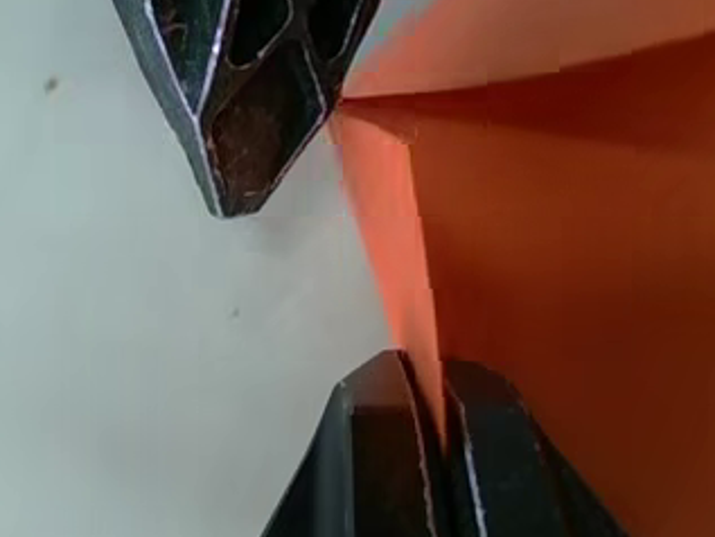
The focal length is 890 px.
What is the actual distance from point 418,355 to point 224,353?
0.035m

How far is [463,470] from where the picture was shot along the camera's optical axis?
0.229 feet

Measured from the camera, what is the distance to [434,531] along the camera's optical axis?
65 mm

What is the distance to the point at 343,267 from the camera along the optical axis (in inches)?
4.26

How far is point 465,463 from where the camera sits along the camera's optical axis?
0.231 feet

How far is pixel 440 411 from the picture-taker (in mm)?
80

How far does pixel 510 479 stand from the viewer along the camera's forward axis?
2.69 inches

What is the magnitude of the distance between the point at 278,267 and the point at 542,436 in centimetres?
5.4

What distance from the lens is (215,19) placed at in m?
0.087

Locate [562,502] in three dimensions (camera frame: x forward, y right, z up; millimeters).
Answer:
(68, 16, -18)

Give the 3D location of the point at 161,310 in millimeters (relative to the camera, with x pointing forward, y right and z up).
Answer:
(130, -29, -6)

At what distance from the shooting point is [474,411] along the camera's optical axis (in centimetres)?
7.6

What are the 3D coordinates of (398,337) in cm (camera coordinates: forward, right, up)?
(10.2, 0.5, -0.8)

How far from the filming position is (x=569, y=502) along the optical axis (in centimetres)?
6.9
